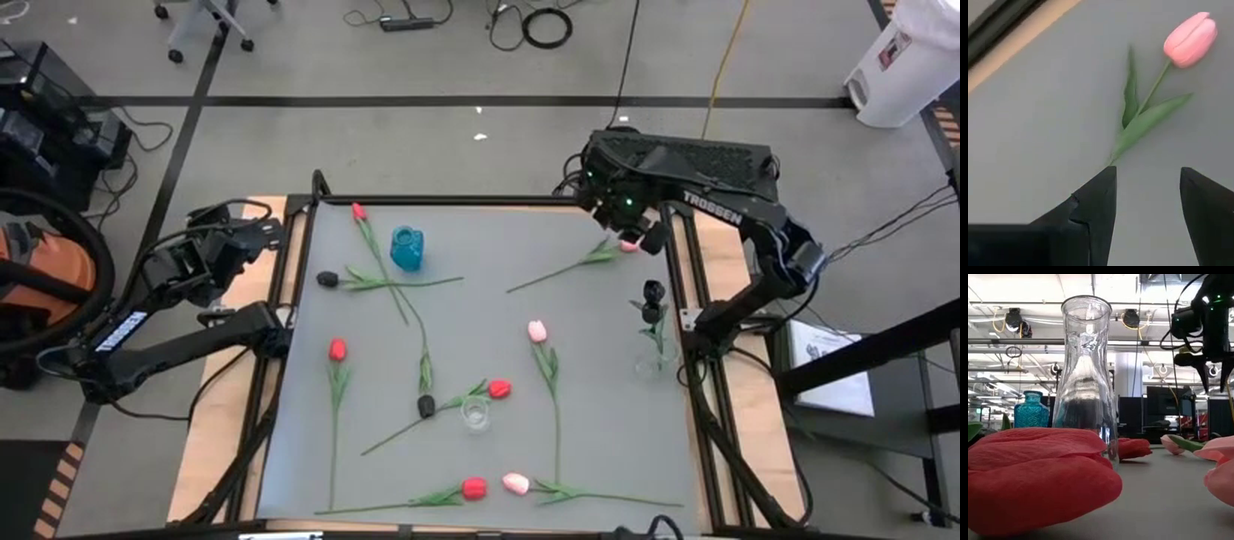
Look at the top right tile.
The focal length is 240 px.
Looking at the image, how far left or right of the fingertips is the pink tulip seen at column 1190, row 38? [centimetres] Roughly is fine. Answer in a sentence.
The lateral move that lines the hand up with the pink tulip seen at column 1190, row 38 is 4 cm to the right.
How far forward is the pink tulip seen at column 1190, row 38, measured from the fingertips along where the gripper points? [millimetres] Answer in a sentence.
To be level with the pink tulip seen at column 1190, row 38, the gripper must still advance 112 mm.
